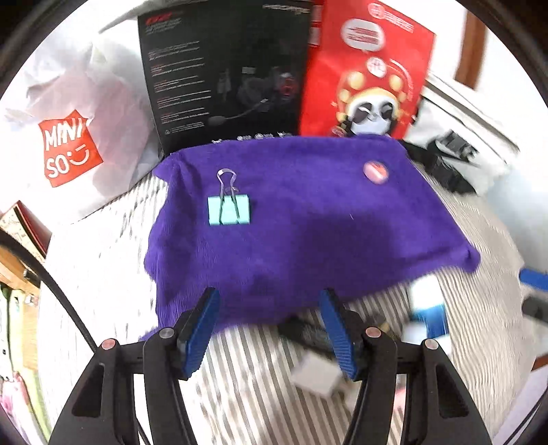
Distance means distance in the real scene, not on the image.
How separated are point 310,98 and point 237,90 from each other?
0.102 meters

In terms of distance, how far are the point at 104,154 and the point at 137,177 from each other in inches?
3.25

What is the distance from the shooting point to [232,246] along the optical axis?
0.651ft

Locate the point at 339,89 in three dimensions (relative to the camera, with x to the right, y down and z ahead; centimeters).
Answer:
(9.7, -20.9, 23.1)

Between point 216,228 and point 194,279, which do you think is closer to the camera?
point 194,279

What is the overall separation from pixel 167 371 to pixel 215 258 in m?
0.140

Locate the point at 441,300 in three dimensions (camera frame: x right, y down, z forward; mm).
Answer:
(161, 59, 143)

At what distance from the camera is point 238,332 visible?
0.527ft

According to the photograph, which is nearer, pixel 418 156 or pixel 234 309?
pixel 234 309

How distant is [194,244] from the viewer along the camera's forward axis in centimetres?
19.2

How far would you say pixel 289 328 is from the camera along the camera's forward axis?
0.504ft

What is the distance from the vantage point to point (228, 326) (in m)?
0.159

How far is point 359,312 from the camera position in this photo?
0.560 ft

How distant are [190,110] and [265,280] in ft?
0.752

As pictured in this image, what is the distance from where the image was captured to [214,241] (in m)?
0.200

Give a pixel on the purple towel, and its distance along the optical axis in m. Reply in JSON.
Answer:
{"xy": [308, 223], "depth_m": 0.220}

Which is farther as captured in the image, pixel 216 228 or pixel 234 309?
pixel 216 228

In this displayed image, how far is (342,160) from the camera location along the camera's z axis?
0.912ft

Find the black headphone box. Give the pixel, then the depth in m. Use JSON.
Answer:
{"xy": [223, 75], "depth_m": 0.196}

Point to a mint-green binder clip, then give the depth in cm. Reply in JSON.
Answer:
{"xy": [228, 210], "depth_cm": 20.8}
